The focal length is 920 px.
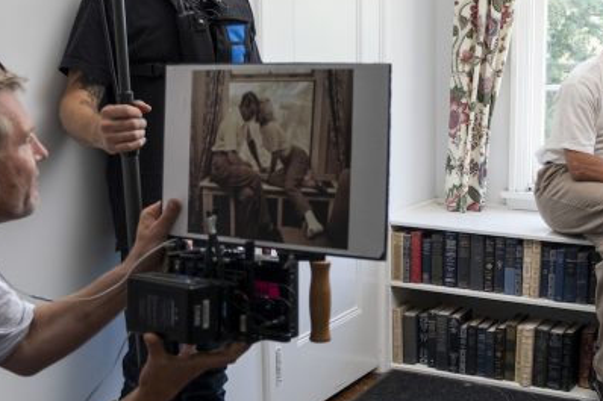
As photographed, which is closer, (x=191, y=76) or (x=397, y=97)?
(x=191, y=76)

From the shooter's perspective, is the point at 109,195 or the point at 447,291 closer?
the point at 109,195

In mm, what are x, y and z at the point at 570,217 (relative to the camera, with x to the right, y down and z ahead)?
(956, 59, 3178)

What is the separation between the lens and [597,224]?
3.10 metres

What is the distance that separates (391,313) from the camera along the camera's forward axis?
3.67 meters

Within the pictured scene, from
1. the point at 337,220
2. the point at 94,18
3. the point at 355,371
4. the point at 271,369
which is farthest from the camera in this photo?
the point at 355,371

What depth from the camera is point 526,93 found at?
3856 millimetres

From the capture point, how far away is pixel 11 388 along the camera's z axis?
2064mm

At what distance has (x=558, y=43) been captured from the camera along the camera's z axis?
379 centimetres

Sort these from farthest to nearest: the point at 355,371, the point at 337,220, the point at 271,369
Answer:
the point at 355,371 > the point at 271,369 > the point at 337,220

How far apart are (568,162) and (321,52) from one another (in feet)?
3.11

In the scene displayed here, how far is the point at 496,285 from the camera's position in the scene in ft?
11.3

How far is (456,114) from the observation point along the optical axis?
3773 millimetres

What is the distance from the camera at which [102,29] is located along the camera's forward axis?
2039mm

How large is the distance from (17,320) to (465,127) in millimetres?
2512

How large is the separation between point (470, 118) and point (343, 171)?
2551 millimetres

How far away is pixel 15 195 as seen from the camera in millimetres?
1384

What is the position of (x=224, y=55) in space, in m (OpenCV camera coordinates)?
(-0.17, -0.33, 2.09)

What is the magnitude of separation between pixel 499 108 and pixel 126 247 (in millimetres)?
2339

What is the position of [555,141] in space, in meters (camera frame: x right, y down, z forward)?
(0.90, -0.21, 3.16)

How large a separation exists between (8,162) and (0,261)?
714mm

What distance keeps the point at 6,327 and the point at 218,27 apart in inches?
34.2

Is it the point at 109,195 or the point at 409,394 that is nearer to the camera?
the point at 109,195
